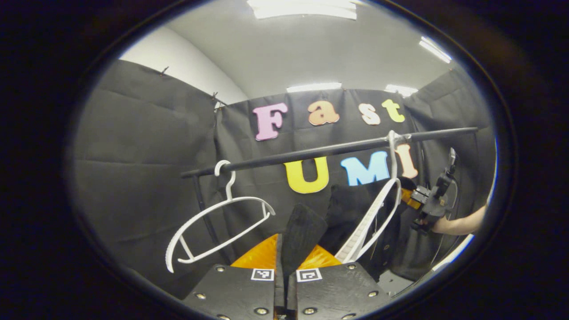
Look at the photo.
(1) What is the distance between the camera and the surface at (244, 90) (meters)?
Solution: 2.557 m
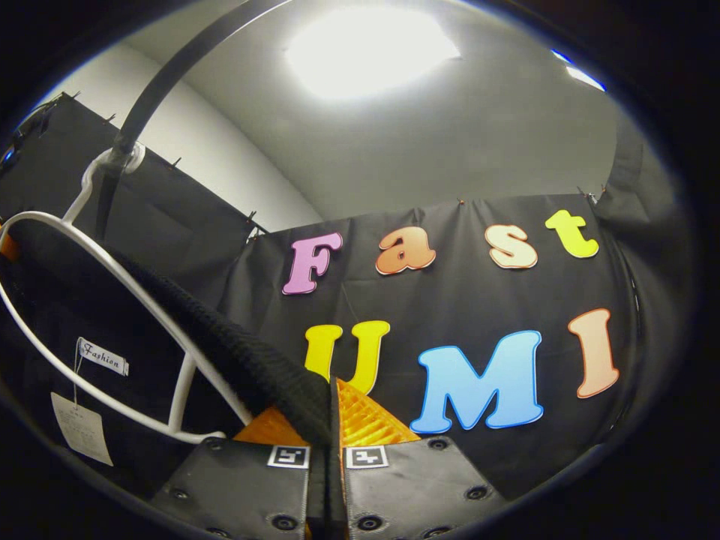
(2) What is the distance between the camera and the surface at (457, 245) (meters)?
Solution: 0.807 m
